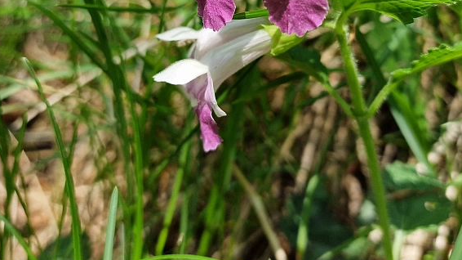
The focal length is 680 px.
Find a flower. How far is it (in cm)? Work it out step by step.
Pixel: (213, 66)
Opposite edges: (203, 148), (239, 20)
Span in the image = sqrt((239 - 203)^2 + (148 - 20)^2) = 133 px
Real span: about 3.7 cm
Distance = focal length * real span / span in the image = 680 * 3.7 / 133 = 18.9 cm
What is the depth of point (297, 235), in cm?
23.9
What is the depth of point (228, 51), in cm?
18.8
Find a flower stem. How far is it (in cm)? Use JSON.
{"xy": [370, 145], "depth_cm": 19.4}
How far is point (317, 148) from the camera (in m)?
0.27
